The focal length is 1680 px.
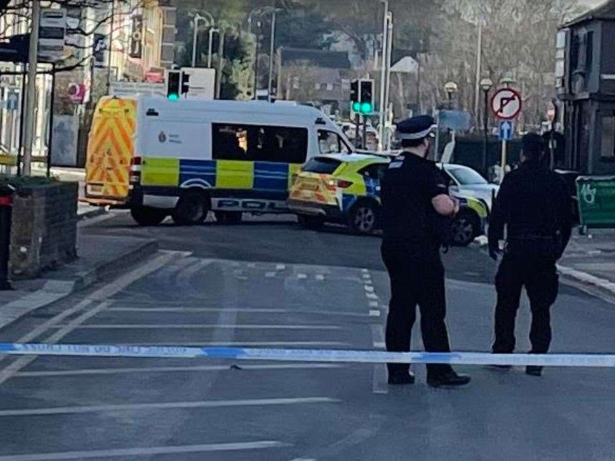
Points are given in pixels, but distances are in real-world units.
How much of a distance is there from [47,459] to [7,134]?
40715 mm

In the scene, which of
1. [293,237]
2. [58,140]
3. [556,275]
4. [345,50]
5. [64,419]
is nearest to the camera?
[64,419]

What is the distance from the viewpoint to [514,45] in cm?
7686

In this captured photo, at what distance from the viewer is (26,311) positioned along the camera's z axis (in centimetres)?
1518

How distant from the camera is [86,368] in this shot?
1195 centimetres

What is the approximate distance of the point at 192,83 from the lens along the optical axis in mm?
56538

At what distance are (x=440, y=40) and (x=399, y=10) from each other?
5.57 meters

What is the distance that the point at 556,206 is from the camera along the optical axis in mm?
12448

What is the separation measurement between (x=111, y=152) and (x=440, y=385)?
75.5 feet

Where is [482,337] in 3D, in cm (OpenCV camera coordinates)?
(158, 96, 1511)

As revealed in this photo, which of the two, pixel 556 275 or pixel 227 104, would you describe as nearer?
pixel 556 275

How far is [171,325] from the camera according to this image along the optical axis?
15.1 metres

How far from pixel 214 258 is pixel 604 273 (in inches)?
235

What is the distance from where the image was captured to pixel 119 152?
33.6m

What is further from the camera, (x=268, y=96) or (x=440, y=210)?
(x=268, y=96)

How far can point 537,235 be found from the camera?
12.4 meters

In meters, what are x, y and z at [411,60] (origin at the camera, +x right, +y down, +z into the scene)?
(4.75, -7.74, 76.43)

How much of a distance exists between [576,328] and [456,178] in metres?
18.5

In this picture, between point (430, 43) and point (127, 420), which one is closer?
point (127, 420)

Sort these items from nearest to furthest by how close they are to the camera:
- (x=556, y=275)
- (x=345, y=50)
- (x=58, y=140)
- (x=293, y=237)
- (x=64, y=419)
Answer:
1. (x=64, y=419)
2. (x=556, y=275)
3. (x=293, y=237)
4. (x=58, y=140)
5. (x=345, y=50)

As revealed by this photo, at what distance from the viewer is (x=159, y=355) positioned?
9.91 meters

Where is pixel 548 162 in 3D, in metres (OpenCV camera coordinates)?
(2.03, -0.58, 14.13)

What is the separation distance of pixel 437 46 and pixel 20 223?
5445cm
